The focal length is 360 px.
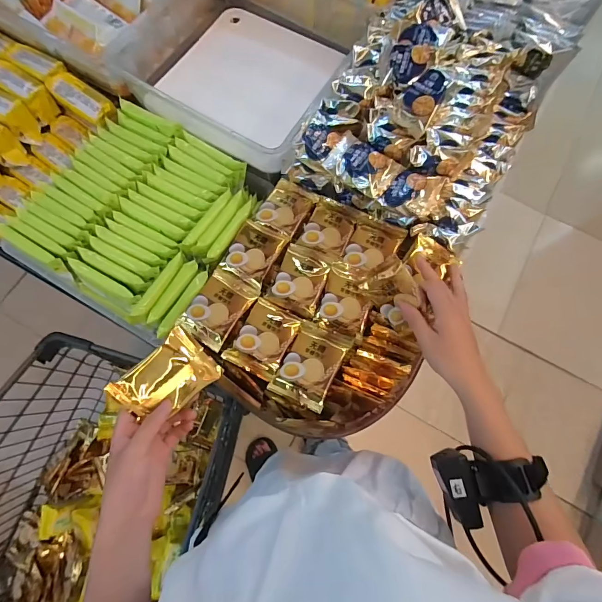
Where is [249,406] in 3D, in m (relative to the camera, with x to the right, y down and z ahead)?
(-0.062, 0.126, 0.425)

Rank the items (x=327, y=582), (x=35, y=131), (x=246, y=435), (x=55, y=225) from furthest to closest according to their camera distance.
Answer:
(x=246, y=435) > (x=35, y=131) > (x=55, y=225) > (x=327, y=582)

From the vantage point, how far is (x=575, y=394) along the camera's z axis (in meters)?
1.24

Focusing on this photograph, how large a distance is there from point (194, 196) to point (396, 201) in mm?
286

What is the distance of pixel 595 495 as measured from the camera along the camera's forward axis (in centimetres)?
122.8

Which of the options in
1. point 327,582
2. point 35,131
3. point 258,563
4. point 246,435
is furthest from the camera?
point 246,435

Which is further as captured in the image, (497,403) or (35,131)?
(35,131)

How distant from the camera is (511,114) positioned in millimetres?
528

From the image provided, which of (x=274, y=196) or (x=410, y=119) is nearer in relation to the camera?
(x=410, y=119)

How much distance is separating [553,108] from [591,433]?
1.44 m

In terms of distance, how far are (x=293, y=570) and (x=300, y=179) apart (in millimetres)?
453

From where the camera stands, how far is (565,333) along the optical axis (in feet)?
5.36

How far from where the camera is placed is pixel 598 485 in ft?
4.07

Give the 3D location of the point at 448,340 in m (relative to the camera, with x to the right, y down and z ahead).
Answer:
(0.157, 0.041, 0.378)

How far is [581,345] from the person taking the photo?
1564 mm

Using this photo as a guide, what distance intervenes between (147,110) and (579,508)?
1730 millimetres

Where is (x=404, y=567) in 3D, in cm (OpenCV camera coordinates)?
(6.0, 15.5, 20.8)

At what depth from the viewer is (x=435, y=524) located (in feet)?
1.24

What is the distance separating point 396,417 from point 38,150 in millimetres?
1191

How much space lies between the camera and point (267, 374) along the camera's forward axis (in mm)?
435

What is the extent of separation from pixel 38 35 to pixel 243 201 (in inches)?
16.47

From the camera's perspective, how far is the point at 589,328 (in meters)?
1.55

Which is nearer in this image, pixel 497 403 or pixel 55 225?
pixel 497 403
